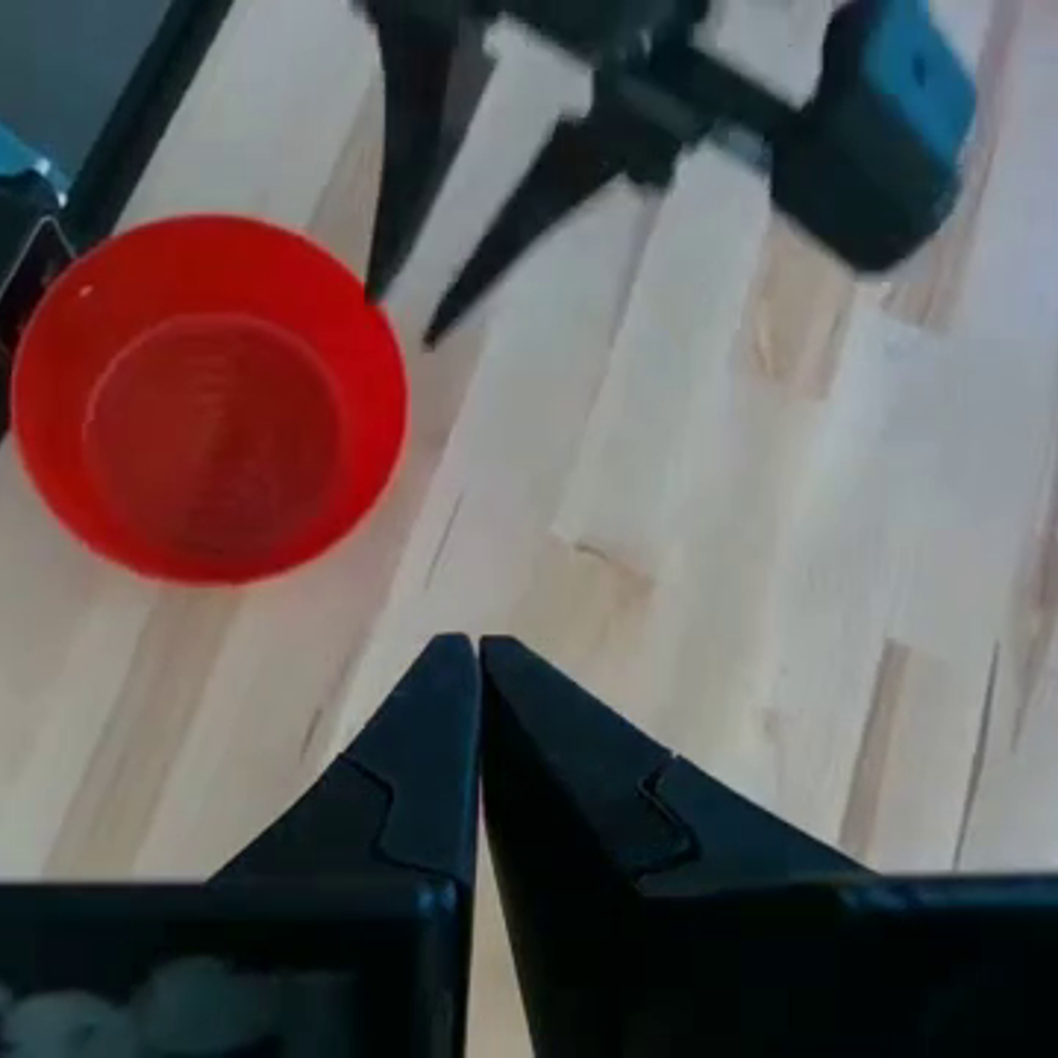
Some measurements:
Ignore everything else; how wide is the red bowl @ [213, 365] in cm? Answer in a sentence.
The red bowl @ [213, 365] is roughly 11.7 cm across.

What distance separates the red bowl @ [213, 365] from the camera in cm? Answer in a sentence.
The red bowl @ [213, 365] has a depth from the camera of 33.6 cm.

